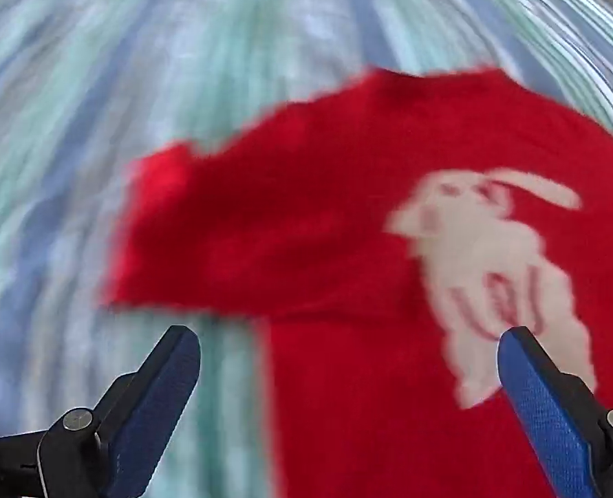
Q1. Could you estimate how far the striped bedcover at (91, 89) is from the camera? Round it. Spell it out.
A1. Sixteen inches.

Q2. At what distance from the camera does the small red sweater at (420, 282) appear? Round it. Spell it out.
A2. Eleven inches.

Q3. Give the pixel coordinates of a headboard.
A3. Not visible.

